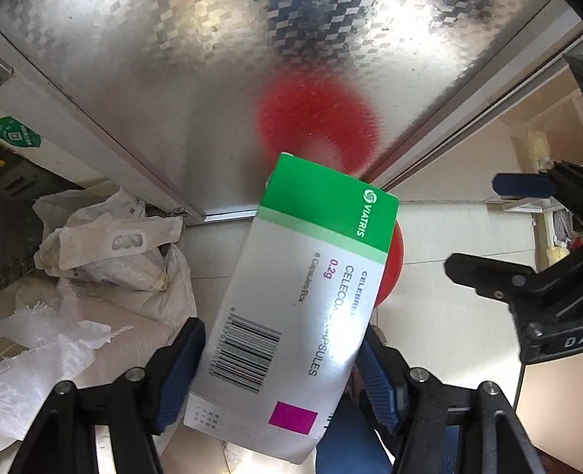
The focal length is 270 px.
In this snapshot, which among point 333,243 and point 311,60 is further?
point 311,60

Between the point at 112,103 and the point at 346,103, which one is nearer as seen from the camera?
the point at 112,103

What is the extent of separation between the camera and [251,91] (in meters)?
0.17

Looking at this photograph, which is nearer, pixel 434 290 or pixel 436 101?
pixel 436 101

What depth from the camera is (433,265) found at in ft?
2.05

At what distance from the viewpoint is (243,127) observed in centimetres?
21.9

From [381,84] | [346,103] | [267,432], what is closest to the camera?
[267,432]

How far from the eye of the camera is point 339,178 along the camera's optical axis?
4.27 inches

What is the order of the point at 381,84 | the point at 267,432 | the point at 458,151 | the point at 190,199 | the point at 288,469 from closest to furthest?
the point at 267,432 < the point at 381,84 < the point at 458,151 < the point at 190,199 < the point at 288,469

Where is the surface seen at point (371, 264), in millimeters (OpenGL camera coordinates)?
(32, -11, -102)

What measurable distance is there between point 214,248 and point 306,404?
517mm

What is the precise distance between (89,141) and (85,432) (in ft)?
0.64

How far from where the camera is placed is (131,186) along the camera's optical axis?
26.0cm

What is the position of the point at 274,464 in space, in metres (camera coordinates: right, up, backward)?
(-0.033, -0.606, -0.516)

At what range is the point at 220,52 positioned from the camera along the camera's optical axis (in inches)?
4.76

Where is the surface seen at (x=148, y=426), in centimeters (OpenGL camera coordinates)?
(-3.9, -5.3, -5.2)

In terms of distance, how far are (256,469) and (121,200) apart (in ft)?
2.37

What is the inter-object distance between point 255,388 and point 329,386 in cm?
2.9

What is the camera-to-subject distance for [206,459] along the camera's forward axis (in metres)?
0.46

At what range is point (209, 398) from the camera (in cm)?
8.6

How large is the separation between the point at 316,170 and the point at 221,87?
0.10 metres

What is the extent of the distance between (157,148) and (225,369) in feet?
0.70

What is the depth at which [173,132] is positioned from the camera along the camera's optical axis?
20.0cm
